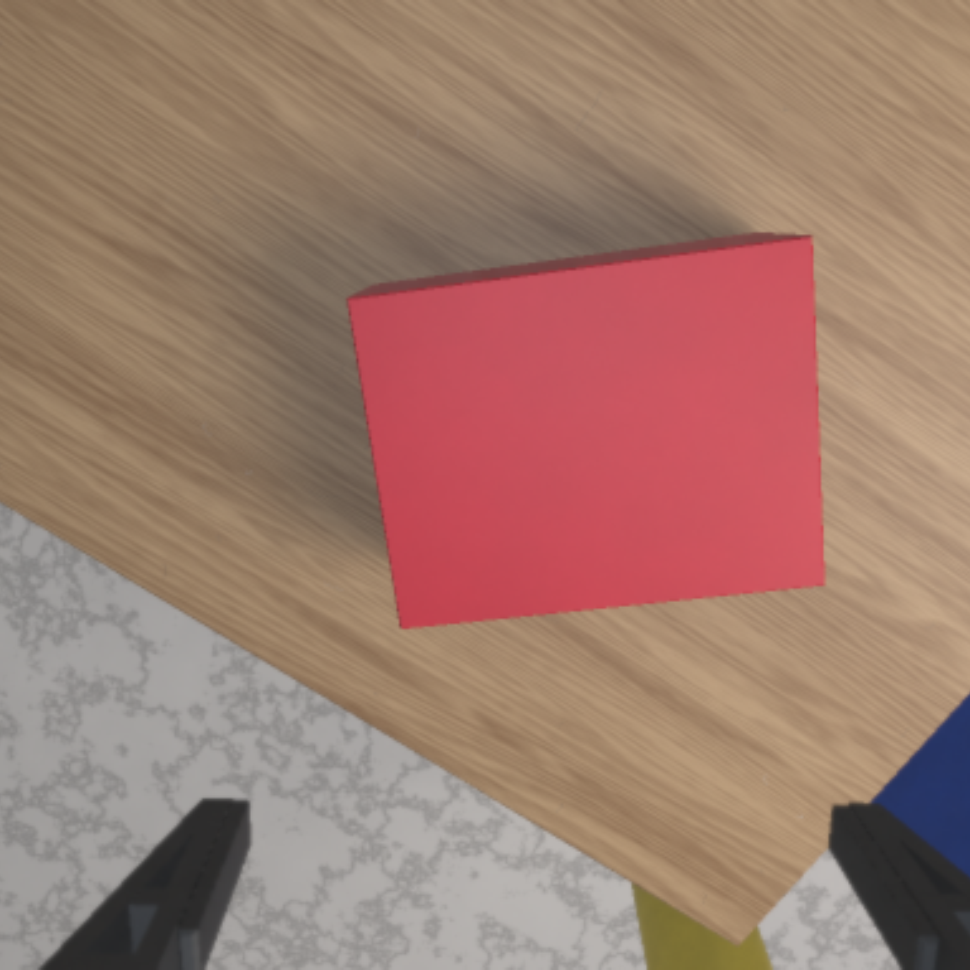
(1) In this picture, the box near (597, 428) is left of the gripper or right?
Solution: Right.
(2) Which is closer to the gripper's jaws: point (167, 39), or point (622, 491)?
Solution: Point (622, 491).
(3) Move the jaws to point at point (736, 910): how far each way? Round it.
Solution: 13 centimetres right, 27 centimetres down.
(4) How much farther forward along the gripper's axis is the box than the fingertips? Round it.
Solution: 24 centimetres.
